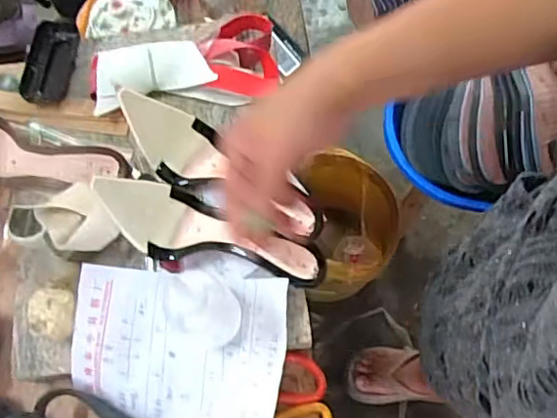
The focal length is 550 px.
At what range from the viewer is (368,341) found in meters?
1.275

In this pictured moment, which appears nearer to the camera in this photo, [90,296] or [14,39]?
[90,296]

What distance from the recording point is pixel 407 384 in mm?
1157

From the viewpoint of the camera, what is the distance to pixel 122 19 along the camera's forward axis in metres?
0.818

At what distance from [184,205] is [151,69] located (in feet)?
0.577

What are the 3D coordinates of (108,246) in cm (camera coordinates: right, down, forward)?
(-17.5, 3.9, 57.4)

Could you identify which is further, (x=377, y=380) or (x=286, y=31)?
(x=377, y=380)

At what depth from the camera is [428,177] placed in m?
0.737

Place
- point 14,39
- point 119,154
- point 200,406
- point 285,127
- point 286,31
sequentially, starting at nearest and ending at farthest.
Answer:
point 285,127 < point 200,406 < point 119,154 < point 286,31 < point 14,39

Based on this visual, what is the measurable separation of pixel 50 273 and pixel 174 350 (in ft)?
0.506

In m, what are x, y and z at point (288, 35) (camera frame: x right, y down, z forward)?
(0.019, -0.315, 1.007)

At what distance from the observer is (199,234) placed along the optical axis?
57.1 centimetres

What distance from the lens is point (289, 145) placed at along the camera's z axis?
1.284 feet

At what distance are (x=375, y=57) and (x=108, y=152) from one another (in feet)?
1.106

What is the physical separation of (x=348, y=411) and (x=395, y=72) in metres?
1.015

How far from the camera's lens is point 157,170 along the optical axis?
584 mm

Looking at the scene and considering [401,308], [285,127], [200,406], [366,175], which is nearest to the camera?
[285,127]

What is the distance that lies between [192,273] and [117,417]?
15.5 cm

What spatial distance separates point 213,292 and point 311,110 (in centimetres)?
24.7

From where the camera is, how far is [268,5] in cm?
105.5

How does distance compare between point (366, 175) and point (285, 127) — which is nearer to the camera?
point (285, 127)

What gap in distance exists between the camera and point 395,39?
1.216 feet

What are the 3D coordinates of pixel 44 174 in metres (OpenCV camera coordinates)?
(-0.256, -0.038, 0.608)
